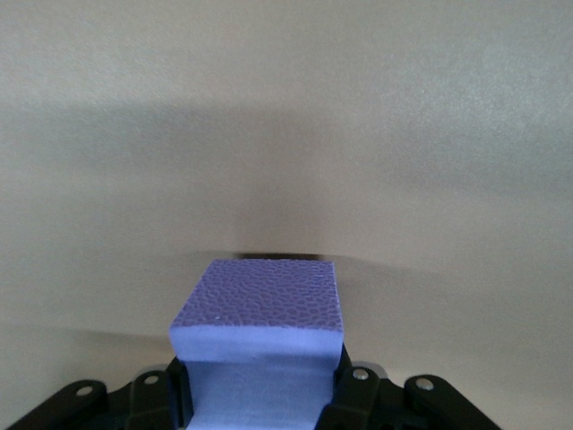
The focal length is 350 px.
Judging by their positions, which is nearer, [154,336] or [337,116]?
[337,116]

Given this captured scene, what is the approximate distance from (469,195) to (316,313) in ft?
0.336

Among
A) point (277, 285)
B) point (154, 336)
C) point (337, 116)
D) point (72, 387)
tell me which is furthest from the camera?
point (154, 336)

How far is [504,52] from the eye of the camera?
0.497 feet

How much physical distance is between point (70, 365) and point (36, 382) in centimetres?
2.9

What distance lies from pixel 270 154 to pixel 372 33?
71mm

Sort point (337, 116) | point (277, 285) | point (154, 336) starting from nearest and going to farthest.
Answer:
point (277, 285)
point (337, 116)
point (154, 336)

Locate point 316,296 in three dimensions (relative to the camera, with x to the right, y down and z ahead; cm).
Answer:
(1.1, 3.0, 13.2)

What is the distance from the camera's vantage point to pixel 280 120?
6.58 inches

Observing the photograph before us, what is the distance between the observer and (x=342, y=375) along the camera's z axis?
0.377 feet

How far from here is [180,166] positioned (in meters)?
0.177

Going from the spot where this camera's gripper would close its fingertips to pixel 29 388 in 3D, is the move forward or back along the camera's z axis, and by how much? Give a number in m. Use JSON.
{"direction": "forward", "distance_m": 0.060}

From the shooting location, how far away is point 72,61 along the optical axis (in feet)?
0.550

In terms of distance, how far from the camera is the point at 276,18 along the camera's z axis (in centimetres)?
15.6

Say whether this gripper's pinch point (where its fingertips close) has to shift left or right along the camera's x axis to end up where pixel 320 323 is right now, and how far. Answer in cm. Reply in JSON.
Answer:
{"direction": "right", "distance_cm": 2.1}

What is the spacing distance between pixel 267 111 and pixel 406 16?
0.243 ft

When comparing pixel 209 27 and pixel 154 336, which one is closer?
pixel 209 27

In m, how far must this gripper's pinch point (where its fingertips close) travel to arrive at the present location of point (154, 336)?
0.081

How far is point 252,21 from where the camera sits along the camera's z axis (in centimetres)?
15.7

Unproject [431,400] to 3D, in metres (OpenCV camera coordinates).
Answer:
(0.041, 0.053, 0.098)

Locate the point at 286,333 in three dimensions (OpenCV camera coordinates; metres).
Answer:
(-0.001, 0.038, 0.111)

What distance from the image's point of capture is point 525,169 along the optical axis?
0.164 metres

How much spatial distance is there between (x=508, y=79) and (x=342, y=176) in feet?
0.280

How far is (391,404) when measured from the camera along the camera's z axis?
105mm

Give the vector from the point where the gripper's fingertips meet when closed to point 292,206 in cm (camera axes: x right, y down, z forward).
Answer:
(1.3, -6.5, 1.4)

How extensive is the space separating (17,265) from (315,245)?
174 millimetres

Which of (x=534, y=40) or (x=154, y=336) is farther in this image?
(x=154, y=336)
